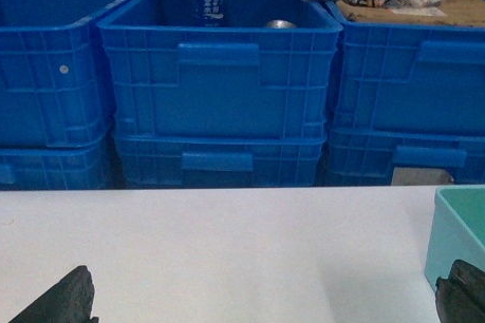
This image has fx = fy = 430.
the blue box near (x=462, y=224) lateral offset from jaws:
18.6 cm to the right
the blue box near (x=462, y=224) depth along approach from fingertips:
21.3 cm
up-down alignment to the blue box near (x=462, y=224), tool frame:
14.9 cm down
